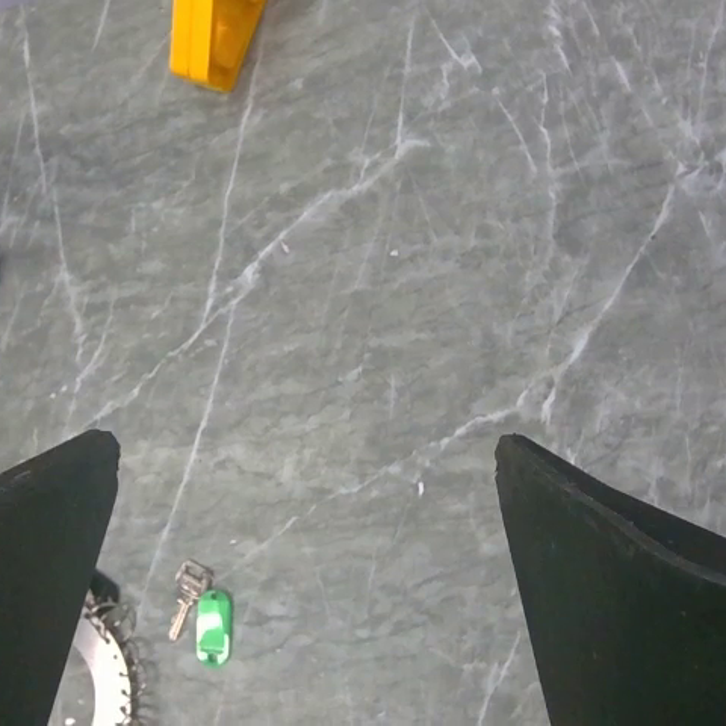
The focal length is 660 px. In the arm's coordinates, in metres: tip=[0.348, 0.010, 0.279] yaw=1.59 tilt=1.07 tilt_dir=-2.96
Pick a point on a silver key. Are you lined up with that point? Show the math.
Silver key: pixel (194, 578)
Going straight down, the gripper lands at: (445, 463)
Gap right in the picture ~ -0.168 m
Gap up in the picture ~ -0.075 m
Picture right, in the arm's axes = (cos(yaw), sin(yaw)) = (cos(1.59), sin(1.59)) = (-0.019, 1.000)
Picture up, in the arm's axes = (-sin(yaw), cos(yaw)) = (-1.000, -0.019)
Move = gap right * picture right + gap up * picture up = -0.168 * (-0.019, 1.000) + (-0.075) * (-1.000, -0.019) = (0.078, -0.167) m
Goal = tip + move = (0.348, 0.010) + (0.078, -0.167) = (0.426, -0.157) m
Distance to move = sqrt(0.078**2 + (-0.167)**2) = 0.184 m
Lined up (within 0.02 m)? 0.184 >= 0.02, so no
